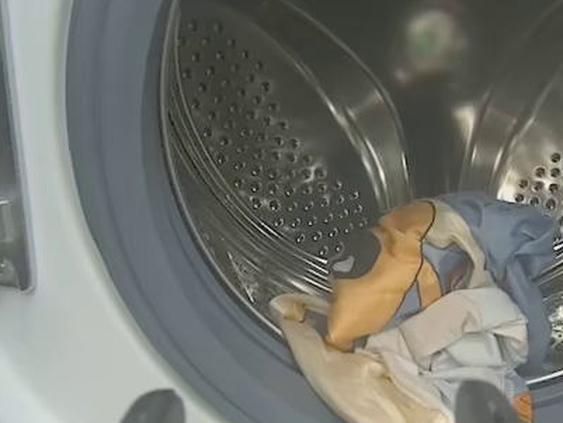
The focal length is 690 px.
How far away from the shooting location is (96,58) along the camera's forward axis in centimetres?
26.8

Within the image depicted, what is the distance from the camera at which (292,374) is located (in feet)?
1.172

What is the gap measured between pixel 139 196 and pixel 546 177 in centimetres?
45.9

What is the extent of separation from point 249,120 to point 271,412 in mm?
374

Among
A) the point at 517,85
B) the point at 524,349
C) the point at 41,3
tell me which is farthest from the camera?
the point at 517,85

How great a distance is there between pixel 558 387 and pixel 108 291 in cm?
23.9

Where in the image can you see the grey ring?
(246, 413)

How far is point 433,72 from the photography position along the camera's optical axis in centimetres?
59.9

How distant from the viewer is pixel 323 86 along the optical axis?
2.062 ft

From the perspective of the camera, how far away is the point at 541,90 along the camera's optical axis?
0.600 metres

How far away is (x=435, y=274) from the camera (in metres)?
0.392

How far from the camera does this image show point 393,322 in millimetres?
388

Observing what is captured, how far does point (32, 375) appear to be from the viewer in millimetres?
328

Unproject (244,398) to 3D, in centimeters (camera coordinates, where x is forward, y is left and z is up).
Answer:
(33.0, 1.8, -9.1)

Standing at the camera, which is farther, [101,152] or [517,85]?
[517,85]

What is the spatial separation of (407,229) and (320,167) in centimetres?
26.4

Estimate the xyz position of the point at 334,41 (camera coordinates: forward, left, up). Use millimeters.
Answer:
(611, -46, 140)

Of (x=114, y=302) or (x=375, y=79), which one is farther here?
(x=375, y=79)
